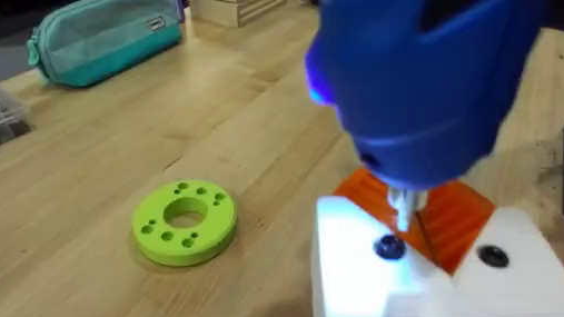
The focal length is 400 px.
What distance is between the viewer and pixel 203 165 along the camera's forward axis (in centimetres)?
44.4

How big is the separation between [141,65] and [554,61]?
27.23 inches

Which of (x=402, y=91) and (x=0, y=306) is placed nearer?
(x=402, y=91)

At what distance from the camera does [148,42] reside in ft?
2.087

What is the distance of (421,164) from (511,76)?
0.105 feet

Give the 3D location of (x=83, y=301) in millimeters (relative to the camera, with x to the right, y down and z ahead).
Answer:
(-150, 109, 316)

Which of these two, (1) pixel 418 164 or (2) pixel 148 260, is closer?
(1) pixel 418 164

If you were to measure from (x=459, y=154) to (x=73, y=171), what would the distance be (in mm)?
417

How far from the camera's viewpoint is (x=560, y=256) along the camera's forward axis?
35.5cm

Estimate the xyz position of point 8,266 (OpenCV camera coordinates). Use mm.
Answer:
(-222, 88, 340)

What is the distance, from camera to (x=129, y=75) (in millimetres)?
602

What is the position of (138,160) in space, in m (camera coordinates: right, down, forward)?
(-0.156, 0.002, 0.449)

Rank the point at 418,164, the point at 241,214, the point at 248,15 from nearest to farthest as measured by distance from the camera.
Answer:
1. the point at 418,164
2. the point at 241,214
3. the point at 248,15

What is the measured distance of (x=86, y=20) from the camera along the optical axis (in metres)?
0.559

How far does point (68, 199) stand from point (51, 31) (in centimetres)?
25.2

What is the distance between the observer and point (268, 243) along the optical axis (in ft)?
1.193

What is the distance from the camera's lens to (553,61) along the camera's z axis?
685 millimetres

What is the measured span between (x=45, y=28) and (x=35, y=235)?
0.966 ft

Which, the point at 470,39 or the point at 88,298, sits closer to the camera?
the point at 470,39

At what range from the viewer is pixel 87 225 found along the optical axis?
0.375 m

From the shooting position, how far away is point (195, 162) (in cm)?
44.7

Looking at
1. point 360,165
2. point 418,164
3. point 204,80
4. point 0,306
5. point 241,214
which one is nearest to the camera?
point 418,164

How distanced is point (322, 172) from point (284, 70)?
24.4 cm
